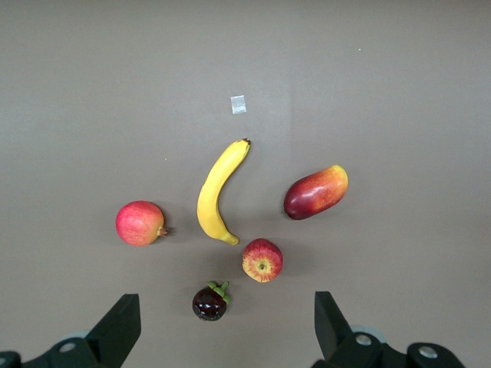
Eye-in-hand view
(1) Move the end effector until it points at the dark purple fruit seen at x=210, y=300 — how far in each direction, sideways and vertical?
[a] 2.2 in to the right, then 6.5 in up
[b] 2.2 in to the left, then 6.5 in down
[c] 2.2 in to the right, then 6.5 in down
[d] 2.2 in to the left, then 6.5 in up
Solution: [b]
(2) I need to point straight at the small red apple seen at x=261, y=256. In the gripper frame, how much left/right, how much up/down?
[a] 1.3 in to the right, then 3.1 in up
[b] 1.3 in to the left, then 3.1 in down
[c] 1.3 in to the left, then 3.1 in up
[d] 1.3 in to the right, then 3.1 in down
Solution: [d]
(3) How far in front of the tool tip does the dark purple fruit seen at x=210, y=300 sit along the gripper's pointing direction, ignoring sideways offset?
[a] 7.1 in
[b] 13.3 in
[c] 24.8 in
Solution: [b]
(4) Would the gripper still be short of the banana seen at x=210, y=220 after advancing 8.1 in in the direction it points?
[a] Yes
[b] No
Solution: [a]
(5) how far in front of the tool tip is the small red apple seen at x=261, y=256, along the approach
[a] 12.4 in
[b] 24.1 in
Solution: [a]
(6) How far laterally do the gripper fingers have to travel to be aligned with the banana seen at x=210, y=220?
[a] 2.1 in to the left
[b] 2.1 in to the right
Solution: [a]
